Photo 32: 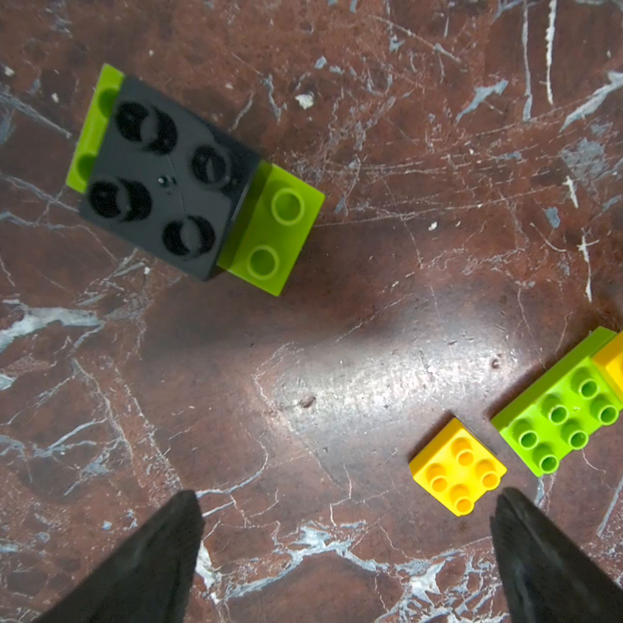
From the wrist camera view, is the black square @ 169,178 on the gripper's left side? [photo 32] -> Yes
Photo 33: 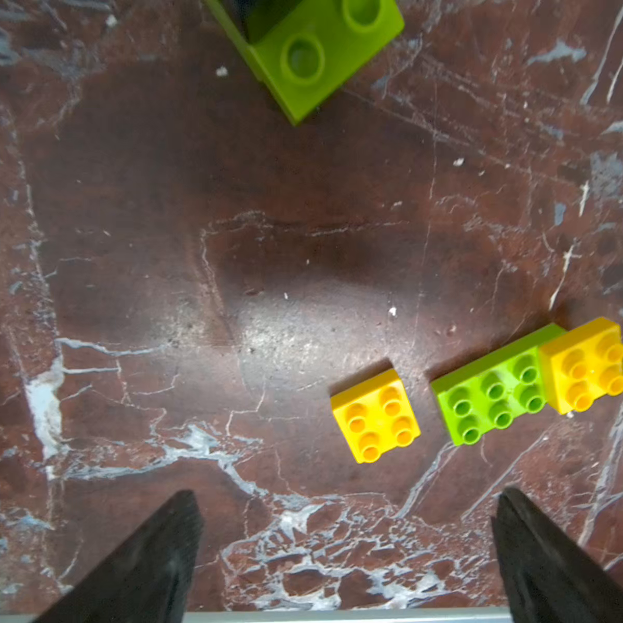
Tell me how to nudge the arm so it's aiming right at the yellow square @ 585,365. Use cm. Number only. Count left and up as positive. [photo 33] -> -10.0, 0.2
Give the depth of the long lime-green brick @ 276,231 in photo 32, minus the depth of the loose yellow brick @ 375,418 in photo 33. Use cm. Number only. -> -5.2
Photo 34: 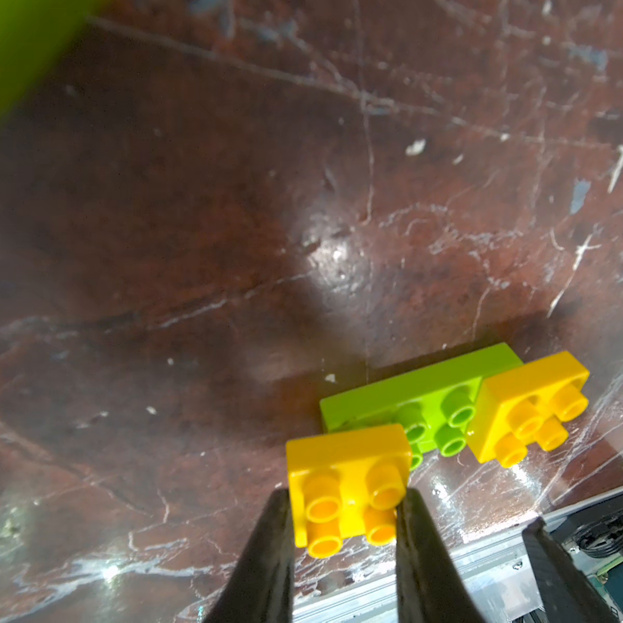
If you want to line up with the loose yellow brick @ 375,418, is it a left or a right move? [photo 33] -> right
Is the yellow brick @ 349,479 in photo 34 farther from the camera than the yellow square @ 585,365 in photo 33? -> No
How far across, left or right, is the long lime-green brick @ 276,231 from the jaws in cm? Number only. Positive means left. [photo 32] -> 2.1
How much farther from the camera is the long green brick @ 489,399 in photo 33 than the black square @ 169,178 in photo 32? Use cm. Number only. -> 7.6
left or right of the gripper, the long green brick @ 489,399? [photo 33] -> right
